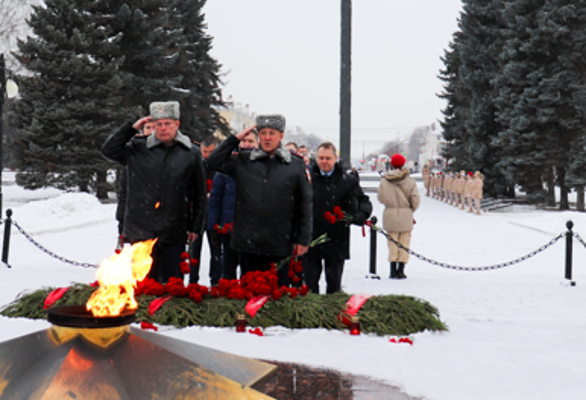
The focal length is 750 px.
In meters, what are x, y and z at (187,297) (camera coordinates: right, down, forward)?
(-0.97, 0.89, 6.83)

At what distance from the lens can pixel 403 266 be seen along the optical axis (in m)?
11.0

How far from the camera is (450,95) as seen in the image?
38.6 meters

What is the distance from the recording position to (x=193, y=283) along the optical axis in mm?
6817

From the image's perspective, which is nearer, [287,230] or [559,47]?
[287,230]

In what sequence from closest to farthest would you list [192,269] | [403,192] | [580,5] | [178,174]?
[178,174]
[192,269]
[403,192]
[580,5]

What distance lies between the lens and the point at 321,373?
214 inches

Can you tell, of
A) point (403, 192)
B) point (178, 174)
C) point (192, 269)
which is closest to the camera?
point (178, 174)

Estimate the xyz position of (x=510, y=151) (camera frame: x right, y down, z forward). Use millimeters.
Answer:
(7825, -1790, 27974)

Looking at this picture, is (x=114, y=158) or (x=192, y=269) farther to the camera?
(x=192, y=269)

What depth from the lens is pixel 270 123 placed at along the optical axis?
20.1 feet

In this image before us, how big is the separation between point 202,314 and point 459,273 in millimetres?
5903

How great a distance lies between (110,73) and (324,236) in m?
18.9

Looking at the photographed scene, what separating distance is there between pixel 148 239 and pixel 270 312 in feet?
4.56

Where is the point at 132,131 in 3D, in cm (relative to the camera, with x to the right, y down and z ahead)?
(-129, -55, 592)

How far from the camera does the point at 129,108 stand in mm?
26219

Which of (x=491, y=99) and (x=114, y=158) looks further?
(x=491, y=99)

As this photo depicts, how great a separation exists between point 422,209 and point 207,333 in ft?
75.6

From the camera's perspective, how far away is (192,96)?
32.4m

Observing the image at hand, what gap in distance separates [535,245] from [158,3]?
55.8ft

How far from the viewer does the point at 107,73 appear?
2493 cm

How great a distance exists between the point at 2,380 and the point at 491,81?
2895 centimetres

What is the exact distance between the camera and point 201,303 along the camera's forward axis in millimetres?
6801
